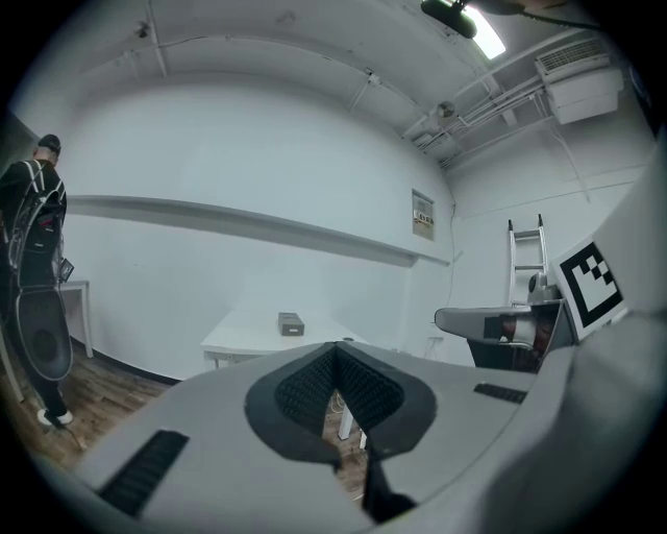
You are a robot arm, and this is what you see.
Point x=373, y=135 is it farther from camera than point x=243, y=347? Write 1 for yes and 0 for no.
1
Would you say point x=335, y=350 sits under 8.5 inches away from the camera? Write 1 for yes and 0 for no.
1
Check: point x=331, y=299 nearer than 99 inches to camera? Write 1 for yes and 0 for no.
1
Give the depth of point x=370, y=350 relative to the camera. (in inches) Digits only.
3.6
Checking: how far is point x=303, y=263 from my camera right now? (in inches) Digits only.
51.8
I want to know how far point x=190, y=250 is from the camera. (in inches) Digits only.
38.0
